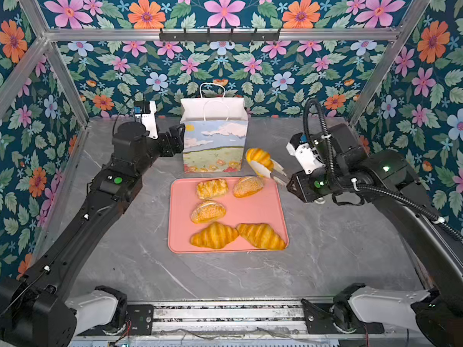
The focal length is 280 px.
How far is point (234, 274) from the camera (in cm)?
83.7
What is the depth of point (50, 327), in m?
0.401
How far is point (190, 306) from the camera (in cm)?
79.2
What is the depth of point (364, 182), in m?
0.446
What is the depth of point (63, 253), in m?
0.442
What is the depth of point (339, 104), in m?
1.214
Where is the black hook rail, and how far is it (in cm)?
(208, 35), 92.3 cm
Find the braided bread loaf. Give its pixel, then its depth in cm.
(206, 190), 96.3 cm
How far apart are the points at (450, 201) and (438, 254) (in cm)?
52.7
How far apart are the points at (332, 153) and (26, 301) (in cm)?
57.8
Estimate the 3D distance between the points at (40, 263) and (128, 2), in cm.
77.2
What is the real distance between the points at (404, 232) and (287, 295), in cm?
47.4
